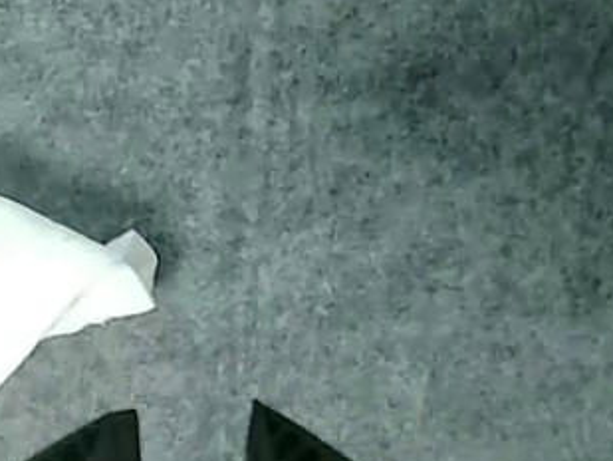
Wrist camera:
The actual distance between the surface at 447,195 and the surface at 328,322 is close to 43 mm.
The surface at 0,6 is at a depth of 223 mm.
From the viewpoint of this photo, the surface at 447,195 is 226 mm away.
